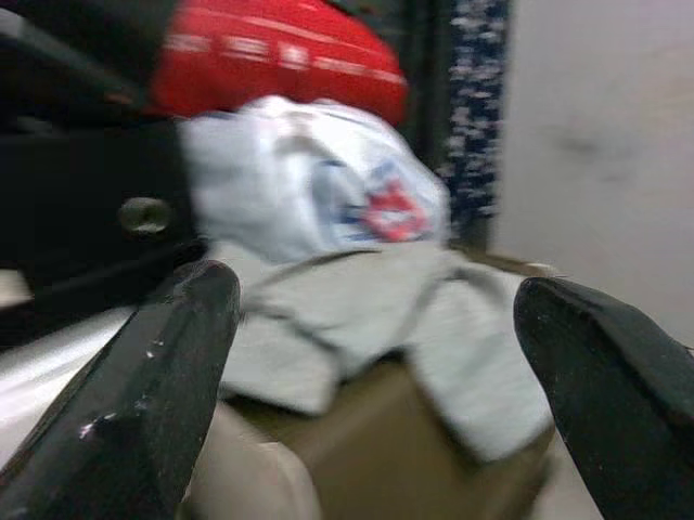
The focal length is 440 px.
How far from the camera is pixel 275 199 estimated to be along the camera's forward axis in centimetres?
40.8

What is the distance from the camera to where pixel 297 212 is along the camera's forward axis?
1.352ft

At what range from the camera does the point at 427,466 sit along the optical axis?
1.050 ft

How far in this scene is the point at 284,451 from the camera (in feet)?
0.84

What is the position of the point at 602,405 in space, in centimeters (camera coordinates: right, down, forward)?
(4.1, 2.4, 7.1)

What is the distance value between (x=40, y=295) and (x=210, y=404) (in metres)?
0.30

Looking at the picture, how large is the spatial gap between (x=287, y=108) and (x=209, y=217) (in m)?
0.15

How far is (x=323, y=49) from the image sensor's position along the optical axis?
479 mm

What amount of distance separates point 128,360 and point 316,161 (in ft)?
1.25

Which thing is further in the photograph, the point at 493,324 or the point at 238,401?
the point at 493,324

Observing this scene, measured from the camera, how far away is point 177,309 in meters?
0.07

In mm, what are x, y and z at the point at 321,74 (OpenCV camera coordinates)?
(-32, -207, 483)

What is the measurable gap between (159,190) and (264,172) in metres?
0.10

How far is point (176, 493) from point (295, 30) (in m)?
0.48

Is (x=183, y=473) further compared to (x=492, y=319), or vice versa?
(x=492, y=319)

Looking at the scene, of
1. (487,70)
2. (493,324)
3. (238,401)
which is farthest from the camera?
(487,70)

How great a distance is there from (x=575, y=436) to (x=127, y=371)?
0.249 ft

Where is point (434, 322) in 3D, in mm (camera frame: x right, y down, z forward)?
(67, 49, 352)

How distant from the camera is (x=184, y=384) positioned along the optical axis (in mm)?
69

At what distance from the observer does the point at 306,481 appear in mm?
255

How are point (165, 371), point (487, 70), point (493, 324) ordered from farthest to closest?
point (487, 70) > point (493, 324) > point (165, 371)

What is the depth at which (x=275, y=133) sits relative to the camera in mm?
431

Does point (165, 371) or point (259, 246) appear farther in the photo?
point (259, 246)
